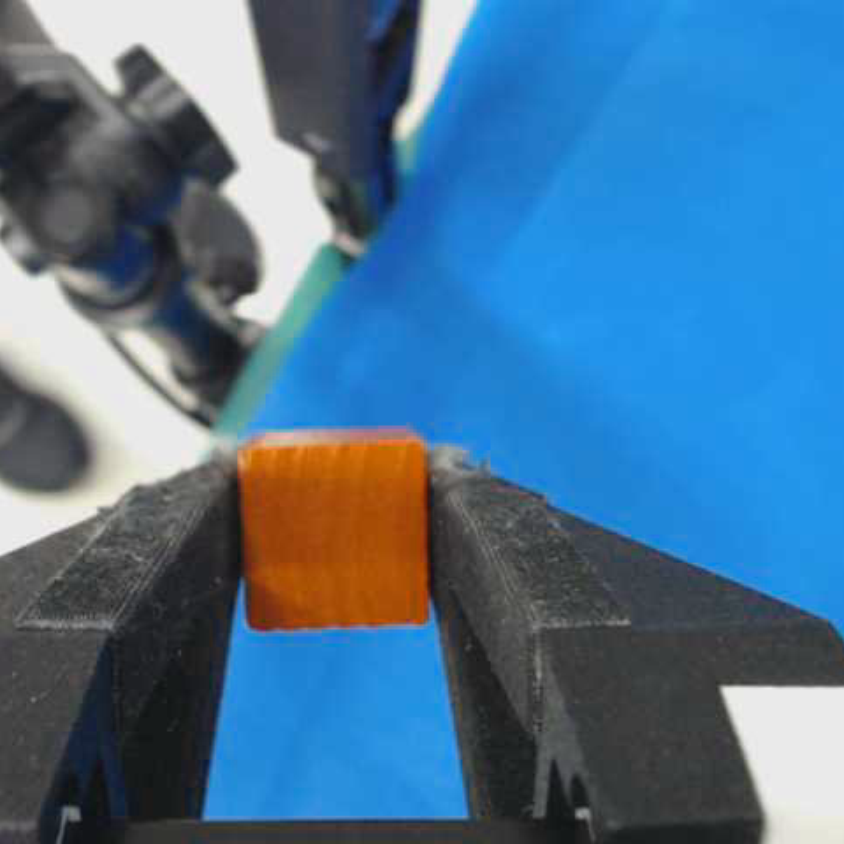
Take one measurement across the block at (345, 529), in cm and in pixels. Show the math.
Real size ≈ 2.5 cm
Opposite edges: (241, 533), (428, 527)
Size in the image = √((428 − 241)² + (533 − 527)²) = 187 px
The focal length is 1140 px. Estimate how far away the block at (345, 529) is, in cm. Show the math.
Distance = focal length × real size ÷ size in the image = 1140 × 2.5 ÷ 187 = 15.2 cm
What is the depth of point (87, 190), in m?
0.285
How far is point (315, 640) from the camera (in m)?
0.413
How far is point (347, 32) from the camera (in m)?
0.242
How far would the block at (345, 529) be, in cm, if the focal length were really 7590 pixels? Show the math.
Distance = focal length × real size ÷ size in the image = 7590 × 2.5 ÷ 187 = 101.5 cm
